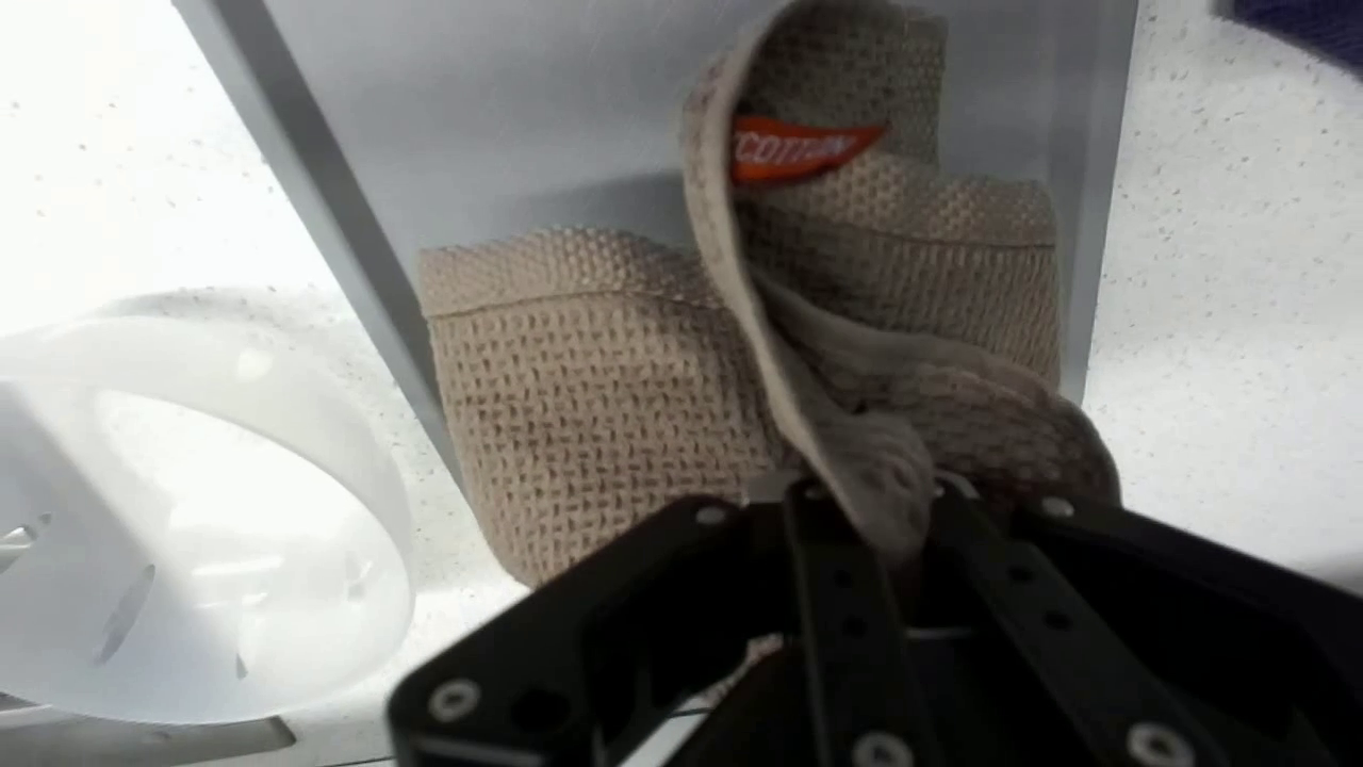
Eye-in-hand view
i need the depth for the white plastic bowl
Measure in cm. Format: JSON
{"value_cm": 37.5}
